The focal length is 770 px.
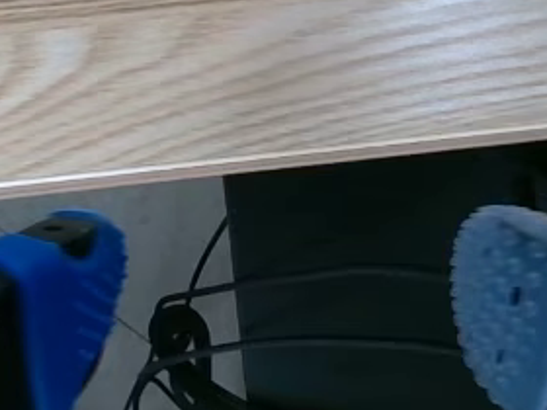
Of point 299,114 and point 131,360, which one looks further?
point 131,360

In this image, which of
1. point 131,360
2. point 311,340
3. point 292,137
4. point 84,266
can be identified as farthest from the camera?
point 131,360

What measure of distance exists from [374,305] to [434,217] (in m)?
0.055

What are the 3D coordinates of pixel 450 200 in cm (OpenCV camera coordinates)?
(9.0, -0.2, 40.2)

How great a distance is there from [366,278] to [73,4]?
25.7 centimetres

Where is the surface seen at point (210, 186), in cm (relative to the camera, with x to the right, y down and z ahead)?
(-7.5, -2.2, 89.9)

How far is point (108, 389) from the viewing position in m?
0.854

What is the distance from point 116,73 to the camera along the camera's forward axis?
171 mm

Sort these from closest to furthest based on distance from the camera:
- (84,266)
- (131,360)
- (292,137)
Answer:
(84,266), (292,137), (131,360)

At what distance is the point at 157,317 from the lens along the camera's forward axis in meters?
0.478

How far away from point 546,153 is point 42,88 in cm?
30.2

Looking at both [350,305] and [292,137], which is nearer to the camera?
[292,137]

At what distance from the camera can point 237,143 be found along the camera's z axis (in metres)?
0.171

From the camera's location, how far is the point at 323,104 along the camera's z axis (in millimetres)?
174

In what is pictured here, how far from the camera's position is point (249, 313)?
1.287 ft

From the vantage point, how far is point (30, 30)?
0.170 m

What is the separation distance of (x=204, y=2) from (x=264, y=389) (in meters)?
0.257

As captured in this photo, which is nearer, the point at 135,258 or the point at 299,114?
the point at 299,114

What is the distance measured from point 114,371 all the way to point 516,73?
29.50 inches

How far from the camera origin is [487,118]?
176 mm

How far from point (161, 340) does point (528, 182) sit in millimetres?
221

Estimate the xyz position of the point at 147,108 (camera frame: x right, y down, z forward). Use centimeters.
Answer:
(-2.8, -2.2, 17.0)

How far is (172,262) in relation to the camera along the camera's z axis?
887 mm
